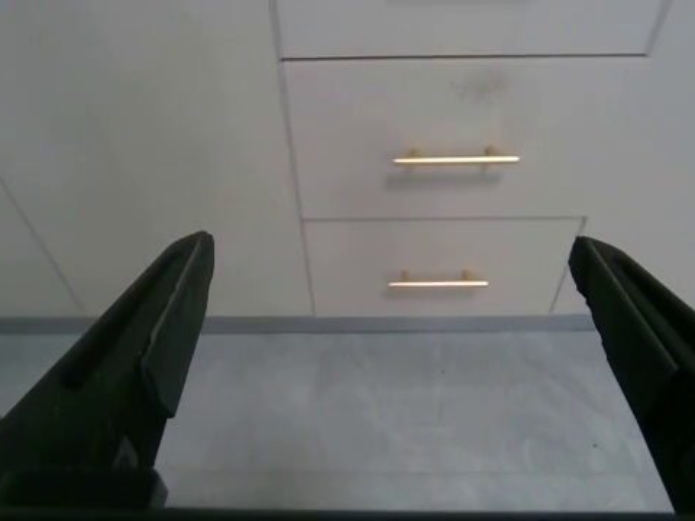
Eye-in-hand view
The surface at (x=284, y=190) is at a depth of 610 millimeters.
The surface at (x=306, y=281) is at a depth of 717 millimeters.
The surface at (x=349, y=469) is at a depth of 698 millimeters.
The surface at (x=238, y=242) is at a depth of 668 millimeters.
The surface at (x=167, y=459) is at a depth of 720 millimeters.
The surface at (x=151, y=246) is at a depth of 675 millimeters.
The z-distance from the camera to the surface at (x=128, y=97) is 530 millimeters.
